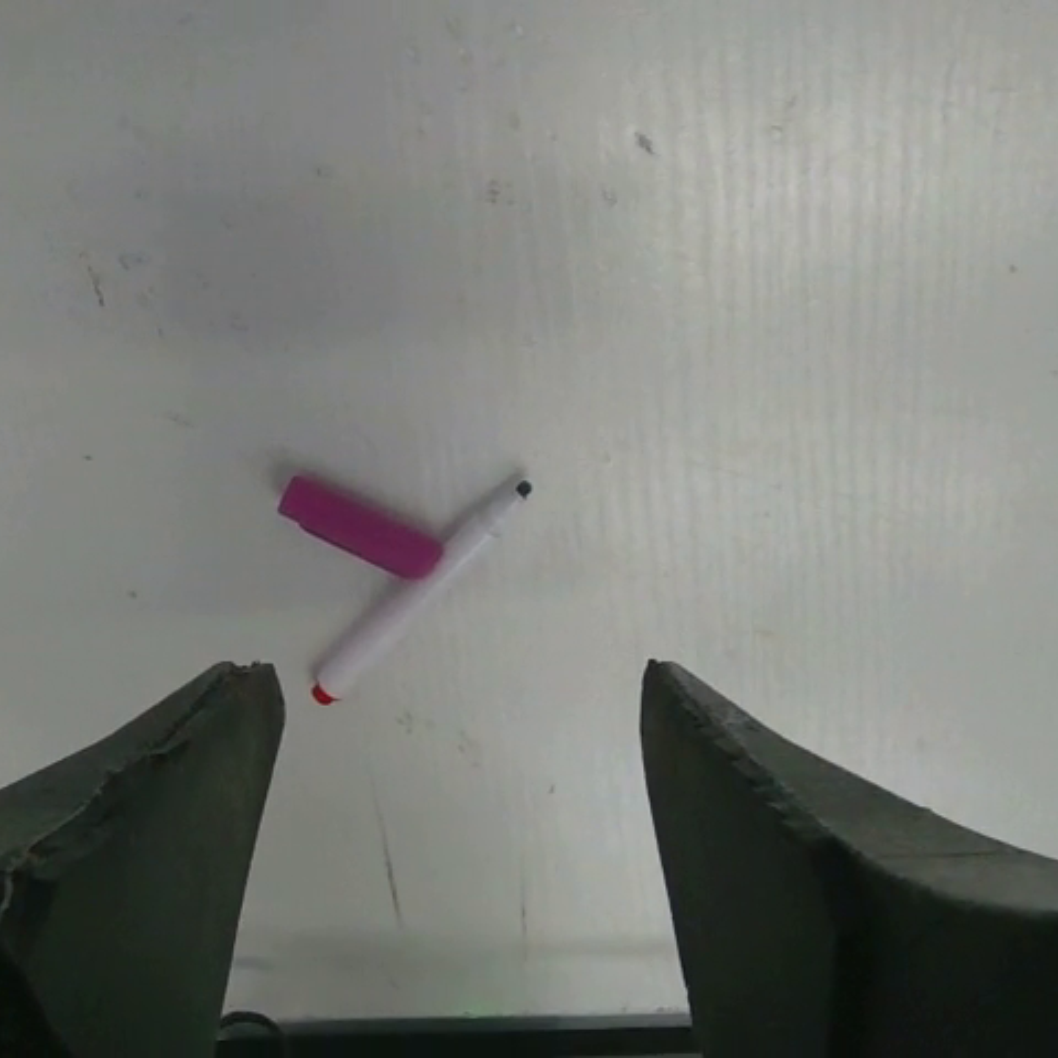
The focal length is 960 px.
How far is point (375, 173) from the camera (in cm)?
21.7
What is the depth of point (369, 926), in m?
0.316
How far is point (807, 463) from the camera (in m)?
0.240
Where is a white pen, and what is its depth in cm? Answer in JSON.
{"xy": [382, 627], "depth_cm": 26.5}
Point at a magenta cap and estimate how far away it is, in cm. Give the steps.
Location: (336, 516)
Endpoints: (284, 491), (432, 565)
Span in pixels = √((432 - 284)² + (565 - 491)²) = 165 px
Physical span ≈ 4.2 cm
Depth = focal length × physical span / span in pixels = 960 × 4.2 / 165 = 24.4 cm
